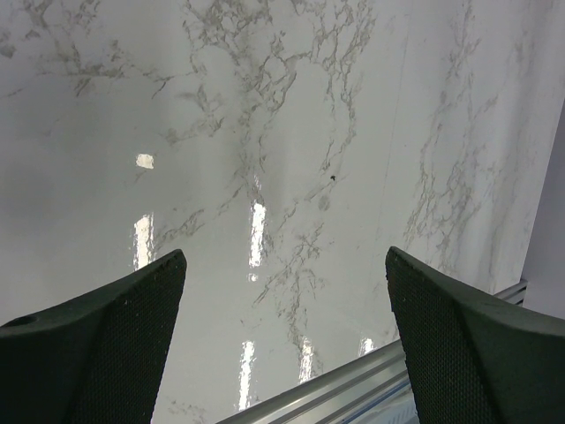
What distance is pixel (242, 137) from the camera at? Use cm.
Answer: Maybe 22.1 centimeters.
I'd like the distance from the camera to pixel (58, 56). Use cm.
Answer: 15.3 centimeters from the camera.
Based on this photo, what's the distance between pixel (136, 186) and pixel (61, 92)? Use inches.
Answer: They're about 2.2 inches apart.
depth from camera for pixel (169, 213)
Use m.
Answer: Its depth is about 0.202 meters.
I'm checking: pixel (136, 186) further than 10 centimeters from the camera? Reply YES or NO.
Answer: YES.
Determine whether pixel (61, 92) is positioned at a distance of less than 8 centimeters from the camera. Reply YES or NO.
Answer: NO.
